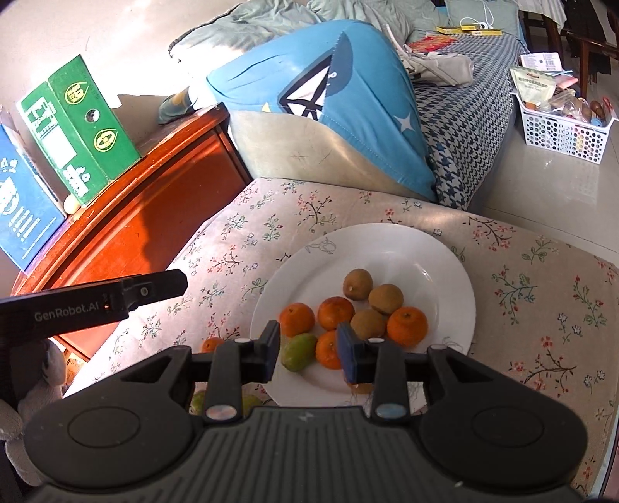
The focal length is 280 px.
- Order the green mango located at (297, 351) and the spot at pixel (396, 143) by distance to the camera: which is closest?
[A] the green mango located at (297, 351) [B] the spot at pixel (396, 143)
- [A]
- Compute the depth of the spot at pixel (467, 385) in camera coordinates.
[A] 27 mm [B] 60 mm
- [B]
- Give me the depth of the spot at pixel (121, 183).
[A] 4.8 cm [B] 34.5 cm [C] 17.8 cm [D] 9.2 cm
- [B]
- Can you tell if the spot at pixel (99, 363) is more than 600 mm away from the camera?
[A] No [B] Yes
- [A]
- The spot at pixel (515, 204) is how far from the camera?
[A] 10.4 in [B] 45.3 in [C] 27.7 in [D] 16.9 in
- [C]
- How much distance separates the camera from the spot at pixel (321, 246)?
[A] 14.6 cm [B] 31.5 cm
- [B]
